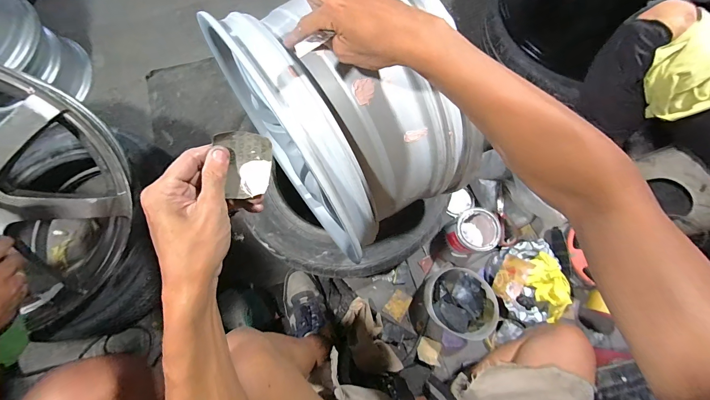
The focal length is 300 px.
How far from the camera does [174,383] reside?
245 millimetres

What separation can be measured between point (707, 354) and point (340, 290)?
0.680 m

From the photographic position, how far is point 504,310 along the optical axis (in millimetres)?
774

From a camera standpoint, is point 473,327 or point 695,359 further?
point 473,327

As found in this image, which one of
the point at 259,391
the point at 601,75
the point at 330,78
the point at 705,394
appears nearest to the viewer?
the point at 705,394

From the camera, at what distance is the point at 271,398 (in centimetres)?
32.7

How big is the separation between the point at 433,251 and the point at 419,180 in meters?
0.412

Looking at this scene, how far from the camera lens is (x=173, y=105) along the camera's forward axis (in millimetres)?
926

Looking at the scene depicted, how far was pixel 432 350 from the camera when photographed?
2.495ft

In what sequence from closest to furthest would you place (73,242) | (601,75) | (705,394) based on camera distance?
(705,394), (601,75), (73,242)

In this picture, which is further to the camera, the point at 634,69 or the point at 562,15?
the point at 562,15

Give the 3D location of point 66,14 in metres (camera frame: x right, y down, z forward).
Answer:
(-1.016, -0.652, 1.054)

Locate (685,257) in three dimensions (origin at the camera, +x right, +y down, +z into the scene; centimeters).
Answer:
(25.0, 4.3, 22.7)

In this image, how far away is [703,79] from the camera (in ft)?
1.574

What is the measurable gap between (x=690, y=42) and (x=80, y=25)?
167.7 cm

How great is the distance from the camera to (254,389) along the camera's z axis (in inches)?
12.52

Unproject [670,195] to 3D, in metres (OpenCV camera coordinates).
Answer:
(0.834, -0.012, 0.791)

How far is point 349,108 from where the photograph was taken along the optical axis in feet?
1.214

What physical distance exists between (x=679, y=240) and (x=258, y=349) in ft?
1.356

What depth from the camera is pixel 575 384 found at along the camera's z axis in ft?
1.746

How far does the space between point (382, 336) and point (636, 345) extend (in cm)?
59.8

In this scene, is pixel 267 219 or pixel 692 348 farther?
pixel 267 219

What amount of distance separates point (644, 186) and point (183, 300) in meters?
0.411
